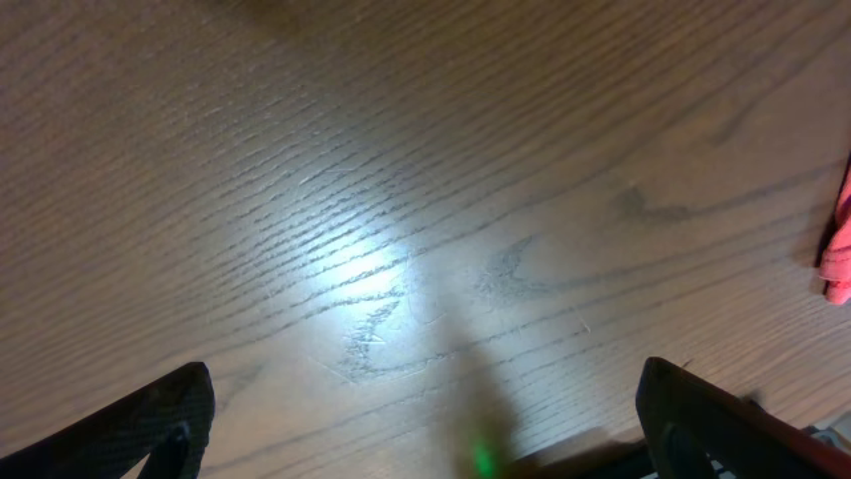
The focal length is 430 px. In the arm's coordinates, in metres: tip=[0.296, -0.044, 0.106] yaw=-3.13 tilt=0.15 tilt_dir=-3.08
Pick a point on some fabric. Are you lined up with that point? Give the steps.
Fabric: pixel (834, 272)
Going straight down, the gripper lands at: (385, 209)
Error right in the image ≈ 0.255 m
Error up in the image ≈ -0.047 m
Image right, in the arm's axes = (cos(yaw), sin(yaw)) = (cos(-3.13), sin(-3.13)) = (-1.000, -0.012)
Image up, in the arm's axes = (-sin(yaw), cos(yaw)) = (0.012, -1.000)
Move = error right × image right + error up × image up = 0.255 × (-1.000, -0.012) + (-0.047) × (0.012, -1.000) = (-0.256, 0.044) m
New position = tip + move = (0.296, -0.044) + (-0.256, 0.044) = (0.040, 0.000) m
Distance to move = √((-0.256)² + 0.044²) = 0.260 m
Lined up (within 0.02 m)? 0.260 ≥ 0.02, so no
